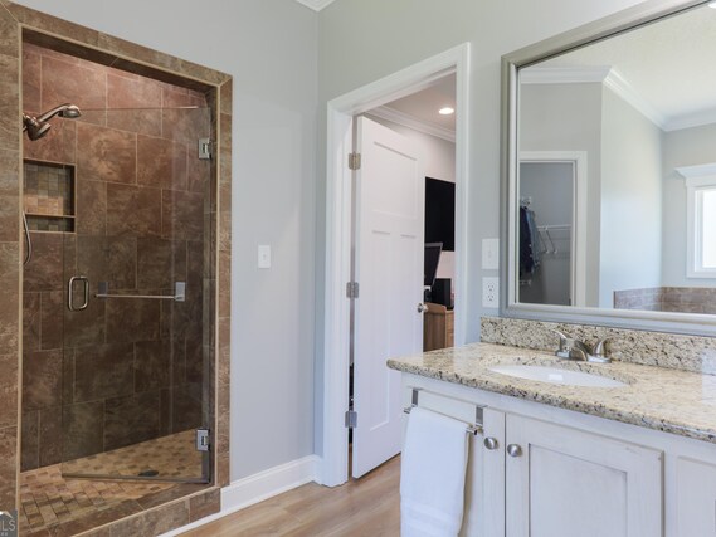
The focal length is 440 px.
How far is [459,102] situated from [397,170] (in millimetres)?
990

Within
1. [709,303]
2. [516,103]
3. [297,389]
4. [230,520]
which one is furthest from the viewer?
[297,389]

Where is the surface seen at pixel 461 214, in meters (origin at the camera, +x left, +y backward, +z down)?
(-0.42, -1.81, -0.22)

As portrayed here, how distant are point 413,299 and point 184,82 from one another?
1864 millimetres

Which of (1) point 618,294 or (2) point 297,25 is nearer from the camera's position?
(1) point 618,294

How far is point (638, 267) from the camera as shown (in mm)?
1439

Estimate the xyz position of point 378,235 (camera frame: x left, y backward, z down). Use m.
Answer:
(-0.12, -2.62, -0.20)

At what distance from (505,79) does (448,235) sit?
2.43 metres

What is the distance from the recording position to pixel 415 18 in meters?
2.01

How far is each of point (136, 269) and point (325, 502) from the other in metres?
1.73

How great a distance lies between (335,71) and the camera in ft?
7.97

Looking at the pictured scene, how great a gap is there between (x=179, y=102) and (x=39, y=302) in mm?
1655

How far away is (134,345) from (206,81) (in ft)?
5.71

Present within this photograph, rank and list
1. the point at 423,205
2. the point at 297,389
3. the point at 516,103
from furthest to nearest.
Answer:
the point at 423,205 > the point at 297,389 > the point at 516,103

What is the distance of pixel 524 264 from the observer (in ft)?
5.48

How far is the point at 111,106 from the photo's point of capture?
2.82m

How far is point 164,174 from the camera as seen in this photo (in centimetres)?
255

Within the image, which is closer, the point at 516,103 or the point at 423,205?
the point at 516,103

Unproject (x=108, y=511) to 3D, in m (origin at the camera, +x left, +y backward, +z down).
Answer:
(1.07, -1.83, 1.04)

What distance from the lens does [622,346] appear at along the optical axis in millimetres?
1402

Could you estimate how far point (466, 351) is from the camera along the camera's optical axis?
1.57m

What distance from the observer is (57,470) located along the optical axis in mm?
2397

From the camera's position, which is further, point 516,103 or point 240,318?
point 240,318
